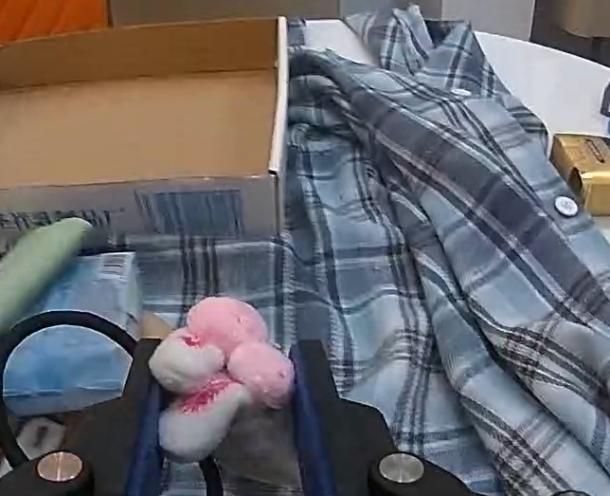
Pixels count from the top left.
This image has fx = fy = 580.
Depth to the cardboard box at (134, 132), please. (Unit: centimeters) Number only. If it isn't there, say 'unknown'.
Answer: 34.8
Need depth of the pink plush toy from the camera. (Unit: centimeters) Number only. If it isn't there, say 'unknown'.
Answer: 10.7
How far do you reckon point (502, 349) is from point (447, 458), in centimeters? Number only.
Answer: 4.6
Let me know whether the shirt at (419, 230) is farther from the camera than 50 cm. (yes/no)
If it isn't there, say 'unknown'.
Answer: No.
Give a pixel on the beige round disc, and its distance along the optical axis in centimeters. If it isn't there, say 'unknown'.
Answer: unknown
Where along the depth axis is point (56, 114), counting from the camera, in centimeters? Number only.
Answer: 37.1
